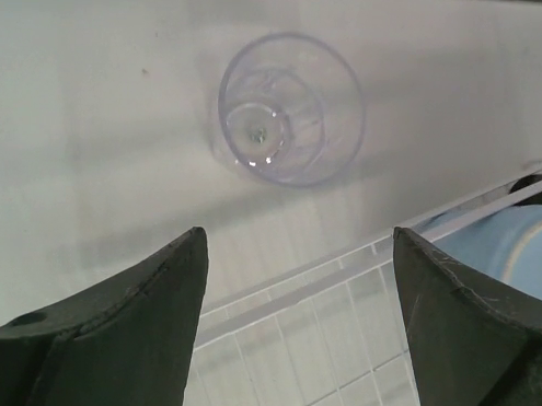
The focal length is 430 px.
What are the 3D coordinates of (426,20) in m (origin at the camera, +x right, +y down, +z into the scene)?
(0.134, -0.158, 0.351)

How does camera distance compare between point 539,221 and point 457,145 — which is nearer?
point 539,221

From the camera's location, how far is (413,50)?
346mm

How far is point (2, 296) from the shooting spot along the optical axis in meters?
0.260

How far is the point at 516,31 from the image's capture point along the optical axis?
381mm

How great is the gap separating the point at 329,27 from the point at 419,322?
0.882 ft

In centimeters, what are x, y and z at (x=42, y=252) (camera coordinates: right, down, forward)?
(-13.6, 2.9, 26.6)

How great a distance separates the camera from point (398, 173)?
34.1 centimetres

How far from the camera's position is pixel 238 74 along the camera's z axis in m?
0.302

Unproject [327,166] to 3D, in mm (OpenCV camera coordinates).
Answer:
(44, -28, 322)

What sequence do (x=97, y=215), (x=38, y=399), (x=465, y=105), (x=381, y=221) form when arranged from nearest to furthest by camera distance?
1. (x=38, y=399)
2. (x=97, y=215)
3. (x=381, y=221)
4. (x=465, y=105)

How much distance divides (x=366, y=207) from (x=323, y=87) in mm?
99

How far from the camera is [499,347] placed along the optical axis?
0.222 feet

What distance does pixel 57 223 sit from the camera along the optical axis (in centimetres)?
26.9

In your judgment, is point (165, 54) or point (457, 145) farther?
point (457, 145)

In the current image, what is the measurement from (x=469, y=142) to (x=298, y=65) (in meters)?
0.170

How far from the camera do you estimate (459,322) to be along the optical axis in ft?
0.280

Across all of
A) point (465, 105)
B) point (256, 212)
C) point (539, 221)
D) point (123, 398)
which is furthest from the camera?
point (465, 105)

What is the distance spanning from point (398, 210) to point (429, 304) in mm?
244

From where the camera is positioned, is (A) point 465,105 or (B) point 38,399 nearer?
(B) point 38,399

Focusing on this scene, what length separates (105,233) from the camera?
276 millimetres

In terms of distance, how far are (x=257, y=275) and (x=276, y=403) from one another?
0.093 metres

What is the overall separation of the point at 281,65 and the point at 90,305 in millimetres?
260
